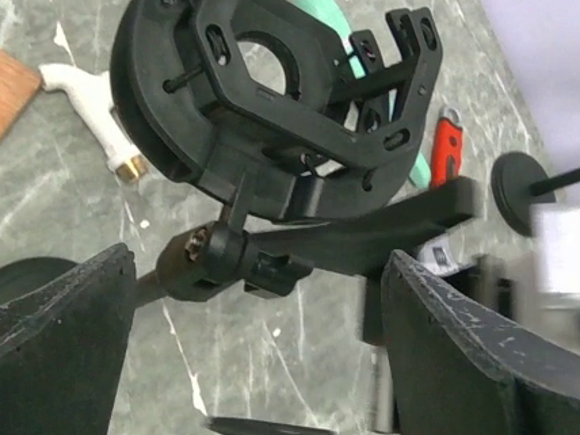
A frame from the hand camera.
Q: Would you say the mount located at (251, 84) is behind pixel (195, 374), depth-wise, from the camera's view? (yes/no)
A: no
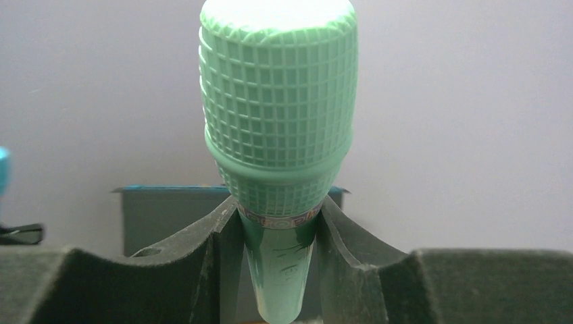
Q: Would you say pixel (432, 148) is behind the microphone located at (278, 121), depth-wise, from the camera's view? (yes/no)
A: yes
